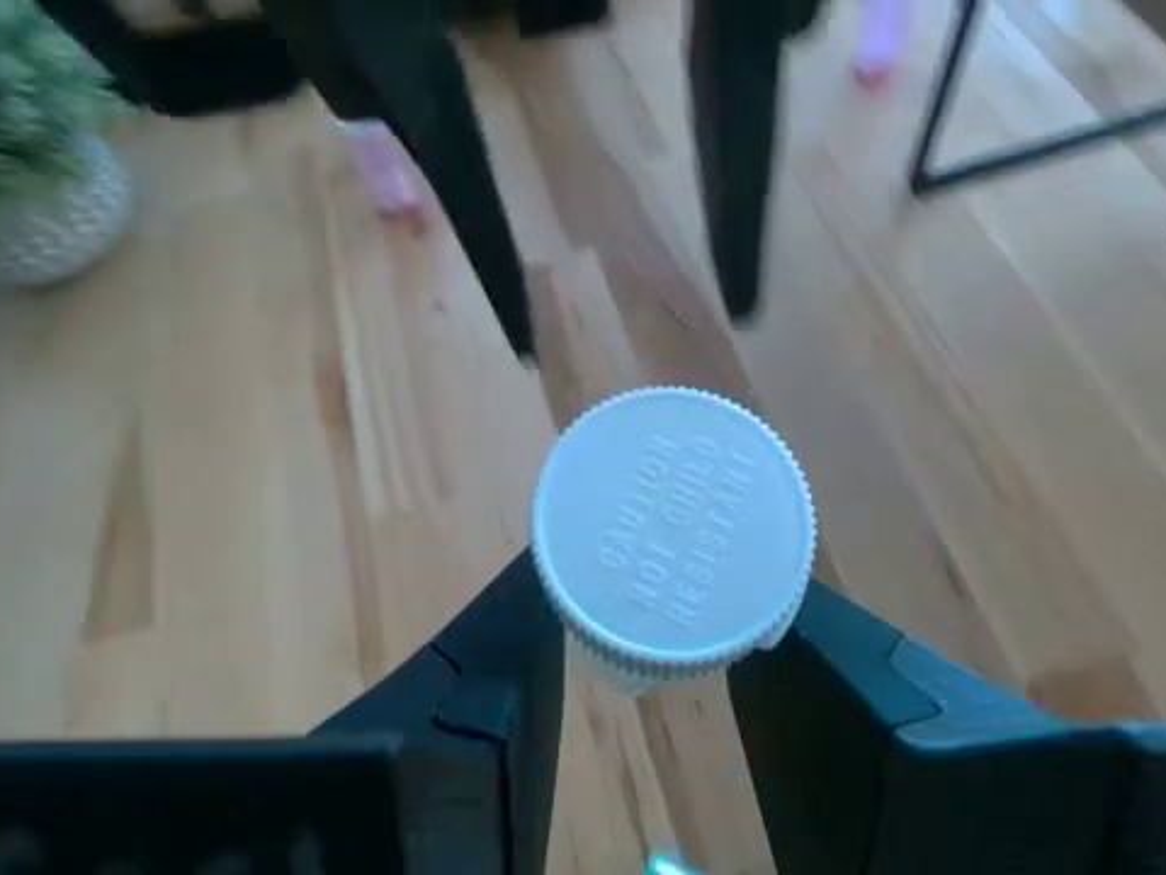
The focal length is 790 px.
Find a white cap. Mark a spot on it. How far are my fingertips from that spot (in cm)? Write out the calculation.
Where the fingertips would meet: pixel (653, 574), depth ≈ 10.9 cm
White cap: pixel (674, 521), depth ≈ 7.1 cm
Forward = object depth − fingertip depth = 7.1 − 10.9 = -3.8 cm
Right of the fingertips ≈ -0.2 cm
Down from the fingertips ≈ -1.1 cm
Distance = √(forward² + right² + down²) = √((-3.8)² + (-0.2)² + (-1.1)²) = 4.0 cm
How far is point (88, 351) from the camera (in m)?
0.398
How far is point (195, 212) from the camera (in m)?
0.438
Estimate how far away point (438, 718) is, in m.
0.061
